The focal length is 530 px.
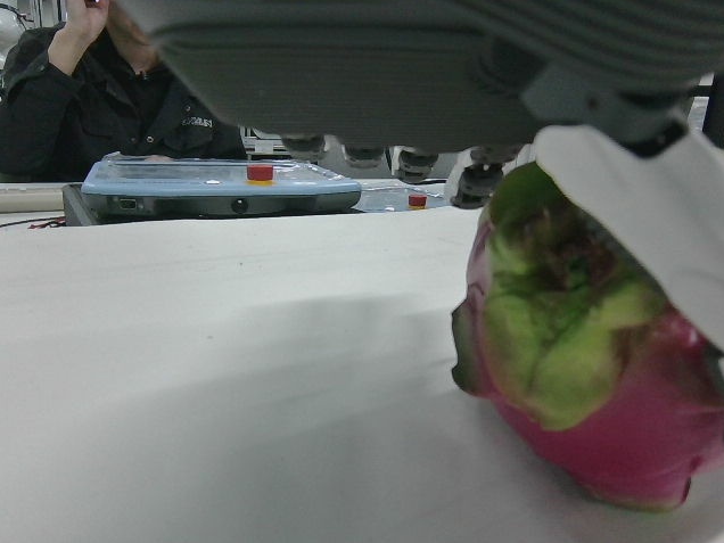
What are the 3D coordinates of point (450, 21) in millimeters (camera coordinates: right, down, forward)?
(13, -36, 75)

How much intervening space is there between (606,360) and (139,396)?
0.563 feet

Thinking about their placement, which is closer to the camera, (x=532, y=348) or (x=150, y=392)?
(x=532, y=348)

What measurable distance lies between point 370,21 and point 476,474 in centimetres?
15.2

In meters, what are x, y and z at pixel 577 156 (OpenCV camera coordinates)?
(0.036, -0.019, 0.088)

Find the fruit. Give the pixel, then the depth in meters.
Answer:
(592, 386), 0.121 meters

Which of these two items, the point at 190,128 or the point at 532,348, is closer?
the point at 532,348

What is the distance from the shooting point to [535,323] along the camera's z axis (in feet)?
0.43

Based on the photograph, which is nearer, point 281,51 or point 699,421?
point 281,51

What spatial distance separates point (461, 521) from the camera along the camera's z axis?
158 millimetres

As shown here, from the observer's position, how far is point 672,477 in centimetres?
13.4

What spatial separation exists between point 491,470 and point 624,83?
0.478ft

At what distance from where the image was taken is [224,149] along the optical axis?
4.263 feet

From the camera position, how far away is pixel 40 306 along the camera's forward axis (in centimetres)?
28.0

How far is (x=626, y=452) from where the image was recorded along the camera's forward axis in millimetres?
126

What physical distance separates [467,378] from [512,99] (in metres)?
0.09

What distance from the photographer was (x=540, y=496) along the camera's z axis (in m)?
0.17

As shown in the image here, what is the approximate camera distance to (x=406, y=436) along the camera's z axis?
0.20 metres
